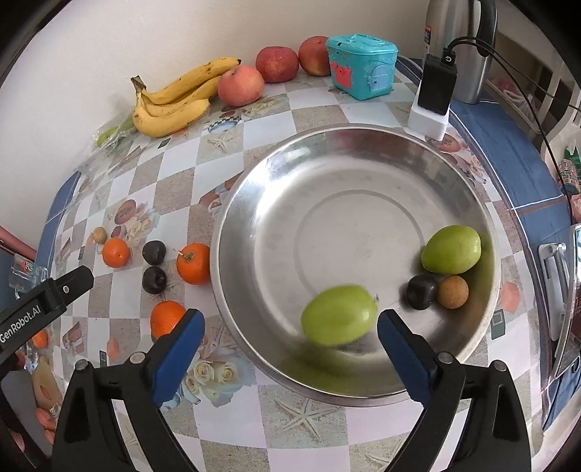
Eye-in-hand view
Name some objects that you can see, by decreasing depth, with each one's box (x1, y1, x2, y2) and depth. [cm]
- yellow banana: [133, 92, 210, 138]; 29.1 cm
- yellow banana: [142, 76, 221, 117]; 29.0 cm
- yellow banana: [142, 57, 241, 105]; 27.7 cm
- red peach: [255, 46, 299, 83]; 26.6 cm
- red peach: [218, 64, 264, 107]; 25.1 cm
- small brown fruit: [93, 227, 107, 244]; 24.1 cm
- small orange fruit: [102, 238, 130, 268]; 20.7 cm
- small black fruit: [142, 240, 166, 265]; 20.2 cm
- large metal bowl: [211, 125, 500, 406]; 19.8 cm
- small black fruit: [142, 266, 167, 295]; 18.7 cm
- small orange fruit: [176, 243, 210, 285]; 17.2 cm
- small orange fruit: [150, 301, 186, 339]; 15.7 cm
- small black fruit: [405, 274, 438, 310]; 13.8 cm
- green fruit: [301, 285, 378, 347]; 13.1 cm
- small brown fruit: [437, 275, 469, 309]; 13.1 cm
- green fruit: [421, 225, 481, 274]; 13.0 cm

